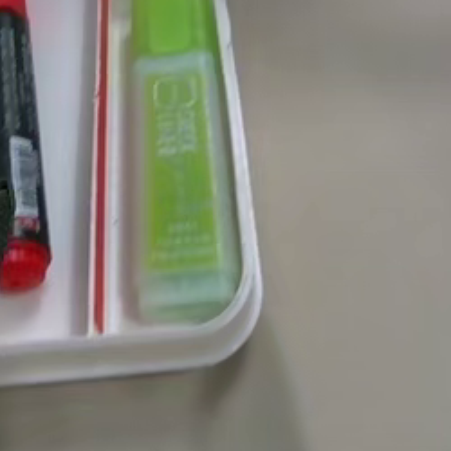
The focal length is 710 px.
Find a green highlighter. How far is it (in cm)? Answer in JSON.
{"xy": [186, 264], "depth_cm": 16.9}
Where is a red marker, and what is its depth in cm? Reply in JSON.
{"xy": [6, 134], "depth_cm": 19.5}
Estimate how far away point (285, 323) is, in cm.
17.0
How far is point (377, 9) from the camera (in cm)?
23.1
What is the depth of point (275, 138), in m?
0.204
